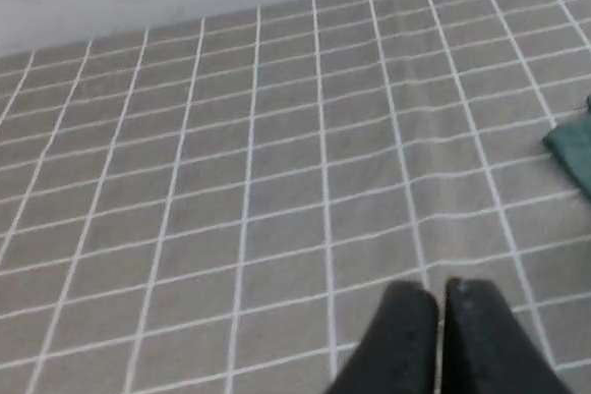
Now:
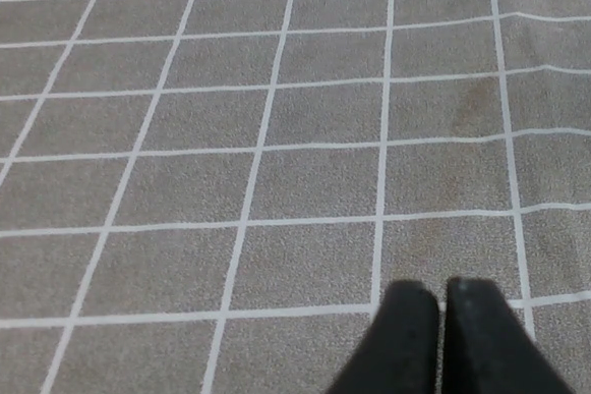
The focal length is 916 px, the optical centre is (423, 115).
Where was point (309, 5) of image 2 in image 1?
[257, 281]
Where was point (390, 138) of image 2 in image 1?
out of view
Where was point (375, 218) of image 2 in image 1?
out of view
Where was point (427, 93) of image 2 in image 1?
hidden
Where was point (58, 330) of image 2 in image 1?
out of view
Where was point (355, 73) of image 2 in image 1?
[304, 346]
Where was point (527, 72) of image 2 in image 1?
hidden
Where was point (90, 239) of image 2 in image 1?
out of view
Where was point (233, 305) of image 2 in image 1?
out of view
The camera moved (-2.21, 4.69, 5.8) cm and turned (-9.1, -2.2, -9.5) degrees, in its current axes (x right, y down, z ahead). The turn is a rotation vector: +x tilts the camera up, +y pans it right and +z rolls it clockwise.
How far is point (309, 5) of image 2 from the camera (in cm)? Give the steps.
Same point in image 1: (257, 281)
Lens distortion: small
Without the rotation = (257, 281) rotated by (9.1, 2.2, 9.5) degrees = (282, 108)
Disparity in y = 108 - 5 = 103 px
Pixels from centre = 108 - 115 = -7 px
Depth = (focal length * move down - pixels from centre * move ahead) / disparity = (916 * 4.69 - (-7) * 5.8) / 103 = (4296.04 - (-40.6)) / 103 = 4336.64 / 103 = 42.1 cm
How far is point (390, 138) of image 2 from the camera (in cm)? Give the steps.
Same point in image 1: out of view, so can't triangulate
Depth ≈ 35.1 cm
